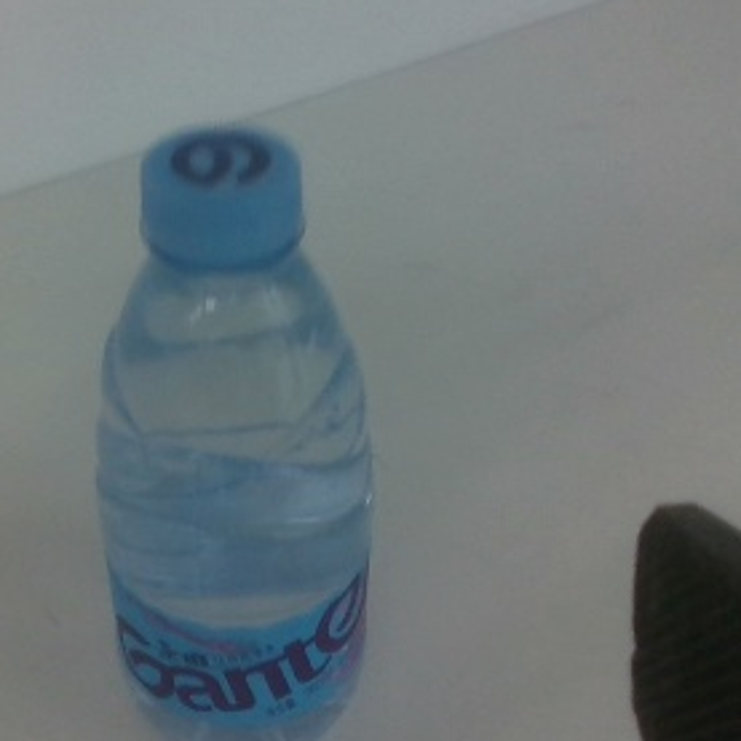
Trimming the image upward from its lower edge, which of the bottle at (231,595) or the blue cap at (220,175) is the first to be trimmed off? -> The bottle
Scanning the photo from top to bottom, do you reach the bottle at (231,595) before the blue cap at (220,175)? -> No
